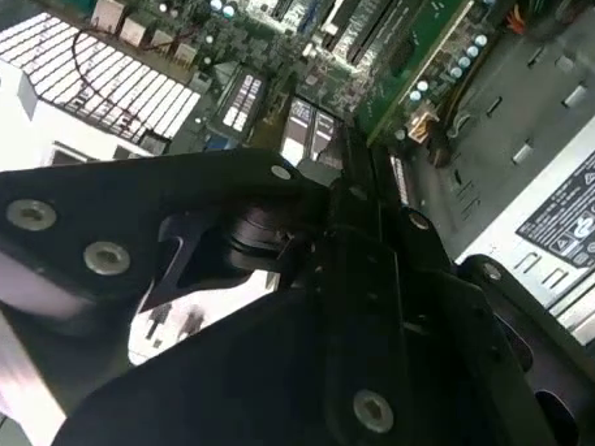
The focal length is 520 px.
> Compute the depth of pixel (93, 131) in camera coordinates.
That's 24.9 cm.
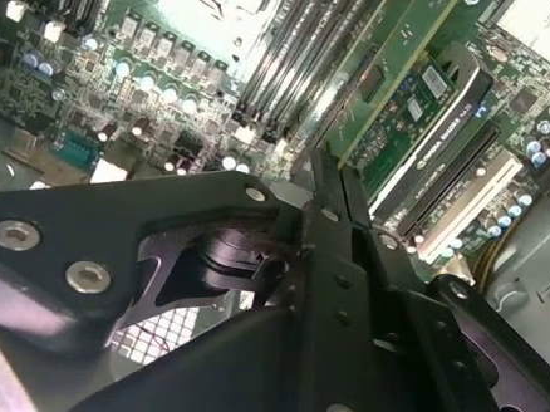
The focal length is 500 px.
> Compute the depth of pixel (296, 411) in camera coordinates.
That's 6.5 cm.
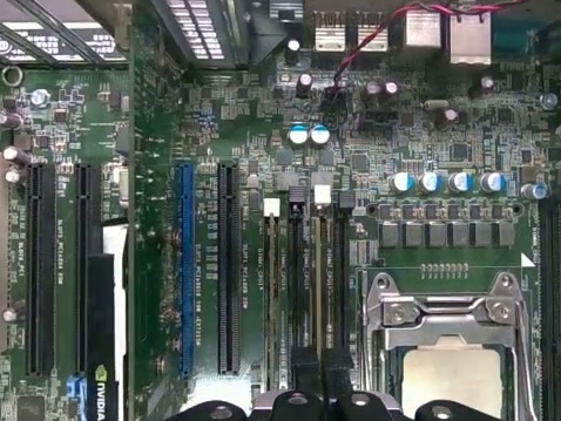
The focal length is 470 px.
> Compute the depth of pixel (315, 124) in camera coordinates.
That's 20.7 cm.
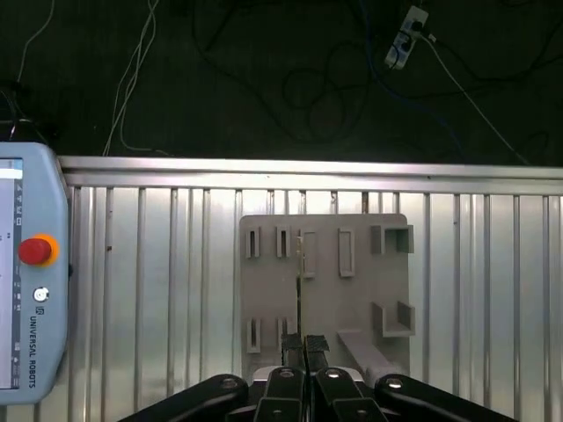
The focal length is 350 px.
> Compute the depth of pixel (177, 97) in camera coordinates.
That's 127.0 cm.
